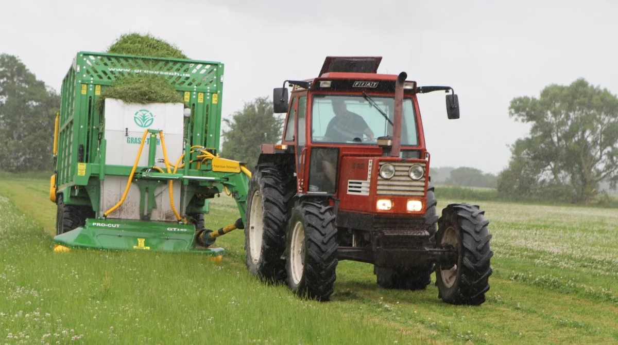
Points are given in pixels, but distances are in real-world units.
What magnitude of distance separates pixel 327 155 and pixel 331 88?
0.86 m

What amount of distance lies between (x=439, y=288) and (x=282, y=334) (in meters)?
3.79

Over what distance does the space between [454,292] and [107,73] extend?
7.67 meters

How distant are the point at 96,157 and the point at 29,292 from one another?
5.74 metres

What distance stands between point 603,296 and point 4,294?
23.9ft

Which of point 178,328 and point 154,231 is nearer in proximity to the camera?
point 178,328

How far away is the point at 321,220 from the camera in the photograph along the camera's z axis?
9422 millimetres

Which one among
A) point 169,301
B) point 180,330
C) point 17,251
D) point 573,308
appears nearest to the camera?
point 180,330

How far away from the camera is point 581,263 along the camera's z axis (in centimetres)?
1538

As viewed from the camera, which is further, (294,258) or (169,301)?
(294,258)

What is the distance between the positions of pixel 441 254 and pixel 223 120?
63997 mm

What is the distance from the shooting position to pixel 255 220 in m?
12.2

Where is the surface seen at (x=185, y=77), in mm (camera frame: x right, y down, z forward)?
(-2186, -1689, 14875)

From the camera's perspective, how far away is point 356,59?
10.9 meters

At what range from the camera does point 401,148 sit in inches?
406

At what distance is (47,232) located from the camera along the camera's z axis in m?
18.2

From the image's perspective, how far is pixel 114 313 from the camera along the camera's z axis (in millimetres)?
7418

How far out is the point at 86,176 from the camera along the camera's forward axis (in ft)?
44.6

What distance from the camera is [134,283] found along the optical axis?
31.3ft

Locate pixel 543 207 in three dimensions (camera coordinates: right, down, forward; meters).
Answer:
(17.26, 2.58, 61.75)

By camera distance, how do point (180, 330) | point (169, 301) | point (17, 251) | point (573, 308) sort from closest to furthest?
point (180, 330)
point (169, 301)
point (573, 308)
point (17, 251)

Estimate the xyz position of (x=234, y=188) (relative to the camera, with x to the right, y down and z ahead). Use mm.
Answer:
(-1253, 269, 14133)

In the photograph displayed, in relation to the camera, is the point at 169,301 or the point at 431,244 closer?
the point at 169,301
